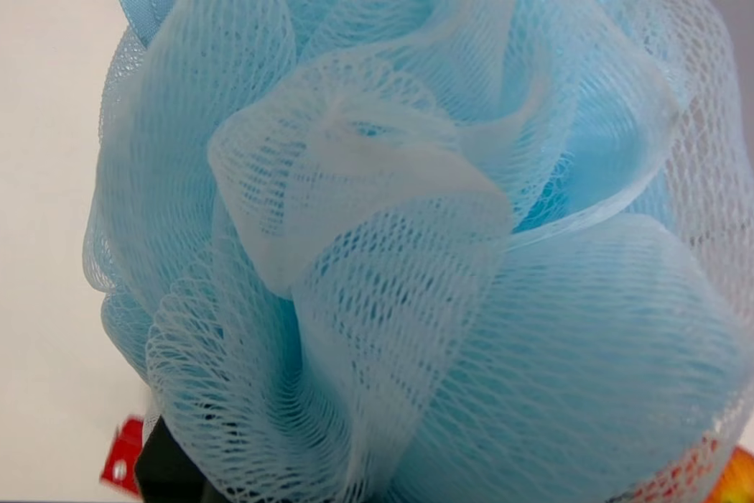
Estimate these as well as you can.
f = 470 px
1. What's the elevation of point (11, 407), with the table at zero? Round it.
Its height is 0 cm.
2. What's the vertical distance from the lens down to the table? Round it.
It's 32 cm up.
